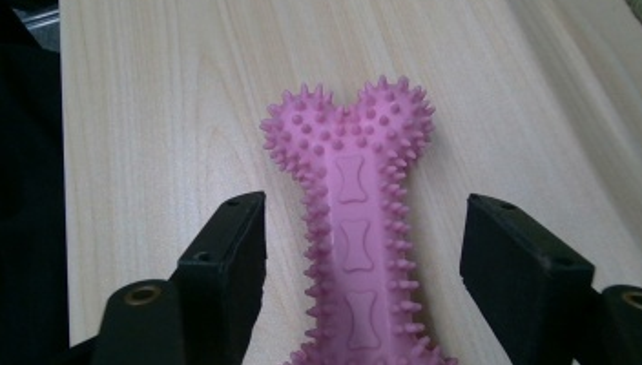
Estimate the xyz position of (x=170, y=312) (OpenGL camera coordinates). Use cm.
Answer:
(-2.3, -2.0, -6.1)

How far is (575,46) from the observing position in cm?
15.8

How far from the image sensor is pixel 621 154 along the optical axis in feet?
0.464

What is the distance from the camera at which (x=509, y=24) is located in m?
0.166

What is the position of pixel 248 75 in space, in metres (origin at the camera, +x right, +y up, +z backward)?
(-0.031, 0.047, -0.175)

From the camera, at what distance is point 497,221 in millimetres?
83

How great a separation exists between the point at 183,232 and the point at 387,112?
9.0 centimetres

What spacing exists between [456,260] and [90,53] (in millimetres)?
189

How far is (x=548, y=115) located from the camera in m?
0.150

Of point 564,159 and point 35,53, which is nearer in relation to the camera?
point 564,159

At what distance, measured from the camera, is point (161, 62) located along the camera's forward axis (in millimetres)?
184

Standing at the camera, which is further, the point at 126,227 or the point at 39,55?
the point at 39,55

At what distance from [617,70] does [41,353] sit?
30.2cm

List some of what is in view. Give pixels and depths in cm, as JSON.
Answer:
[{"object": "pink spiky toy bone", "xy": [358, 256], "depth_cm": 11.4}]

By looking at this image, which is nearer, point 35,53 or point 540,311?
point 540,311

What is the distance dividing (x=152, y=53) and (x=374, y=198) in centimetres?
13.2

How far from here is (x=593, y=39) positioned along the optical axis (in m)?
0.158

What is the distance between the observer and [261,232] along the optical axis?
9.3 centimetres
